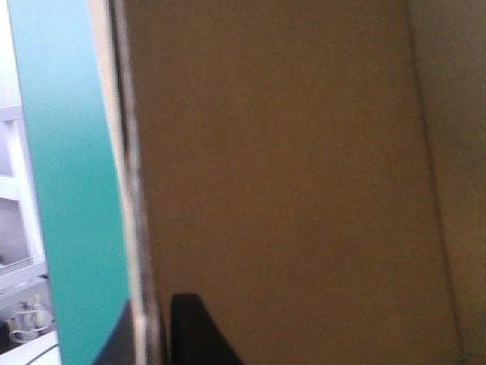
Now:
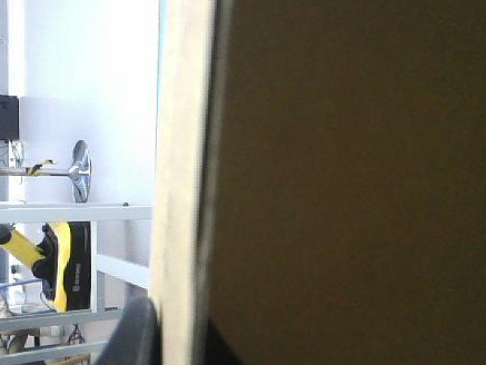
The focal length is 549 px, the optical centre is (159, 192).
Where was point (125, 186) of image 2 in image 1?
out of view
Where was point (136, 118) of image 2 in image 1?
out of view
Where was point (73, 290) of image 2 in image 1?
out of view
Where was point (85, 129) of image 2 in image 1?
out of view
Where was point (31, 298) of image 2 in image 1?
out of view
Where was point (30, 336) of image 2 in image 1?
out of view
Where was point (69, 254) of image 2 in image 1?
out of view
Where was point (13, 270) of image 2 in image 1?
out of view
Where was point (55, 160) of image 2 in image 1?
out of view
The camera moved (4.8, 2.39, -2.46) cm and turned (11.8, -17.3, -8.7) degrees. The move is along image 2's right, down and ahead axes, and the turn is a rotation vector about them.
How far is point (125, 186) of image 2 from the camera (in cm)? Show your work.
Match in image 1: out of view, so can't triangulate
Depth ≈ 312.7 cm
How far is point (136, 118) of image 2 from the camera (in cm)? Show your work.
Match in image 1: out of view, so can't triangulate
Depth ≈ 302.1 cm
